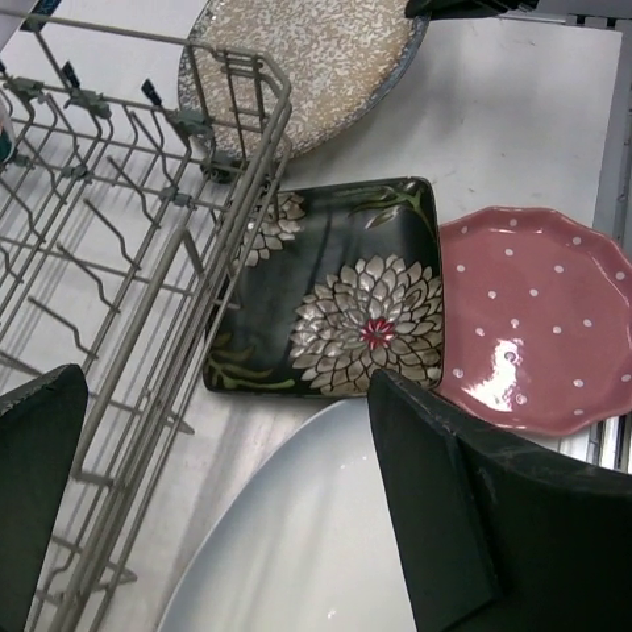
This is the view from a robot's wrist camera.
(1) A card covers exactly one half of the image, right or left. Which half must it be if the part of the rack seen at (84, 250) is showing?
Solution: right
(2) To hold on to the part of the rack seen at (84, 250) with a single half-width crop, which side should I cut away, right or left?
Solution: right
